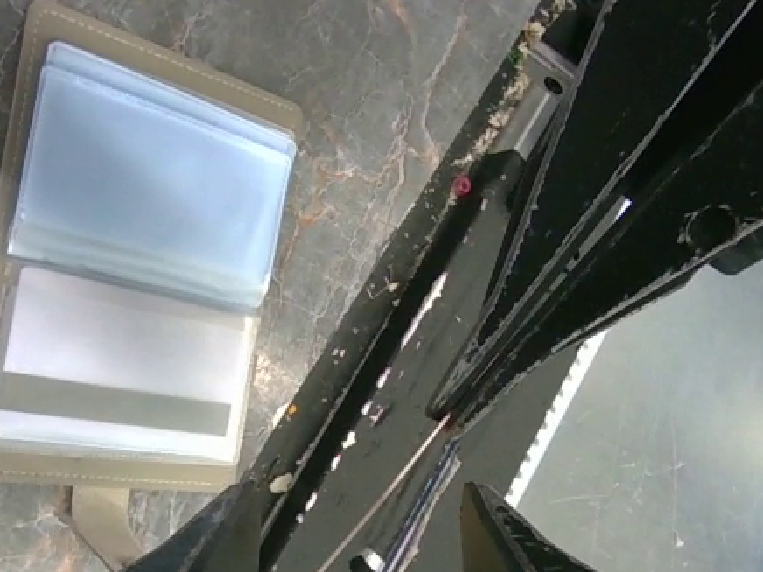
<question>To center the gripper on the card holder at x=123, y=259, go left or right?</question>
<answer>Left.</answer>
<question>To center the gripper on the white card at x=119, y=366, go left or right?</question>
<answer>Left.</answer>
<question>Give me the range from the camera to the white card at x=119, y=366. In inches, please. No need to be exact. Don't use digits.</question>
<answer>Eleven inches.</answer>
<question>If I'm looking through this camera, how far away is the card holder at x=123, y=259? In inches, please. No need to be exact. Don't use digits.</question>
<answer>Ten inches.</answer>
